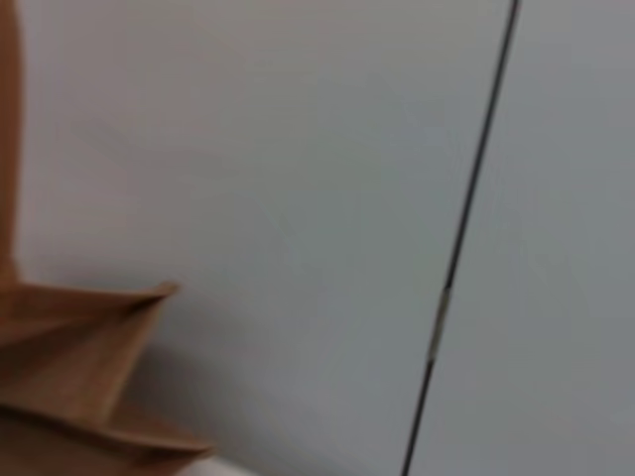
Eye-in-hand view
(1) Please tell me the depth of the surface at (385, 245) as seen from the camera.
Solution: 350 mm from the camera.
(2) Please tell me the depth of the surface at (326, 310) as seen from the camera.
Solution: 377 mm from the camera.
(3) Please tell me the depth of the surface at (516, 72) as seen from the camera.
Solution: 301 mm from the camera.
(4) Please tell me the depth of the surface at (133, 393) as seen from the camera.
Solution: 473 mm from the camera.
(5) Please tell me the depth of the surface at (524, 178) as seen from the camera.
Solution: 310 mm from the camera.
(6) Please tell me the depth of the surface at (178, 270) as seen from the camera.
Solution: 426 mm from the camera.
